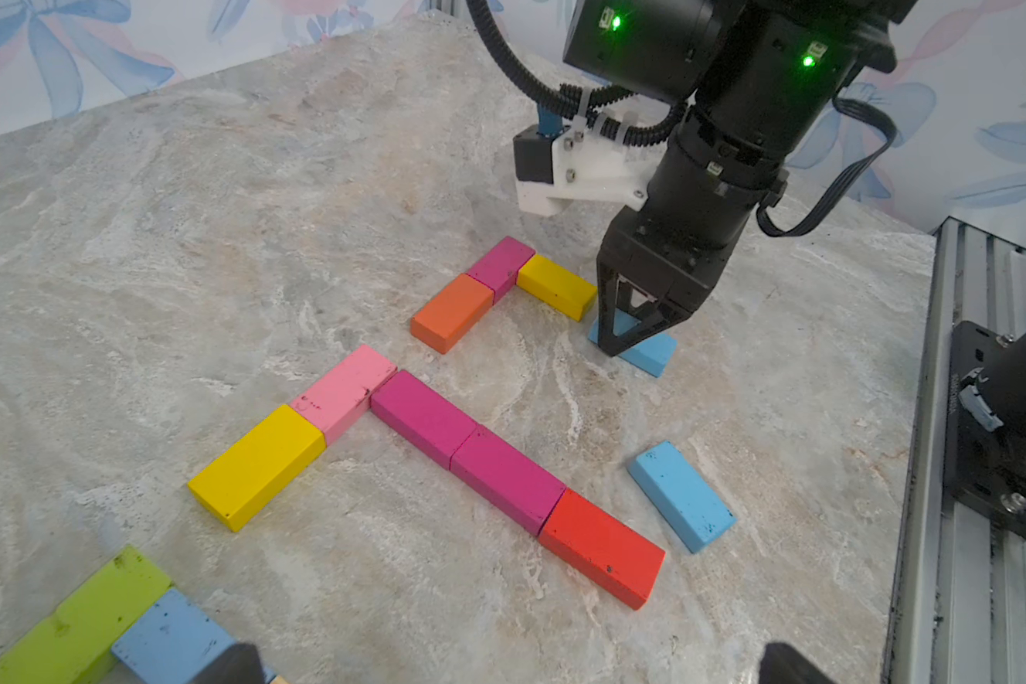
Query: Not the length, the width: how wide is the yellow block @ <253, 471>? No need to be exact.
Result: ~3cm
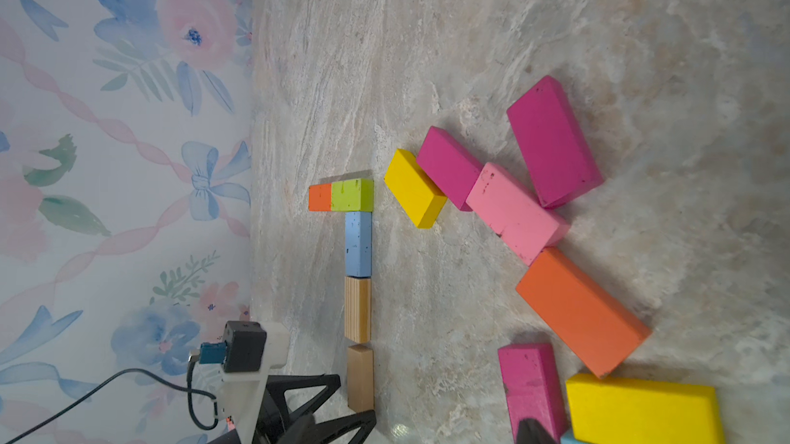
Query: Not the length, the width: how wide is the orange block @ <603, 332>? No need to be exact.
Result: ~3cm
